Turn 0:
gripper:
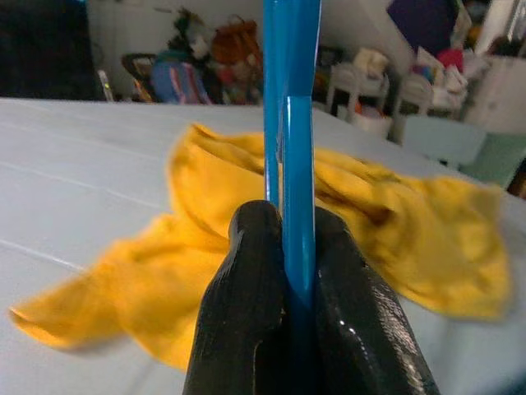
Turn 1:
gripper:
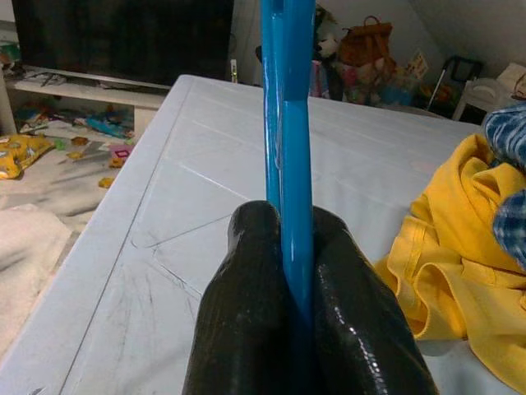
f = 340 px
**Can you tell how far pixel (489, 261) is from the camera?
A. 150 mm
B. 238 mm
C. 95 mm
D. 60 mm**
B

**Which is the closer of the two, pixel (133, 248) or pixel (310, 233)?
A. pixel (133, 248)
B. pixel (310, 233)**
B

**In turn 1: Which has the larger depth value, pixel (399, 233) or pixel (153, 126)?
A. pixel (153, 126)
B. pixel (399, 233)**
A

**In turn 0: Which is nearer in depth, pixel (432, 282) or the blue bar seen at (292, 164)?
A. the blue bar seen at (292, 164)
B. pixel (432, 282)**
A

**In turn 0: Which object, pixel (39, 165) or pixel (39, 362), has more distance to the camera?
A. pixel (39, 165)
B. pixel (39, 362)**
A

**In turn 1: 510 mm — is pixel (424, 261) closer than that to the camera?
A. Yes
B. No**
A

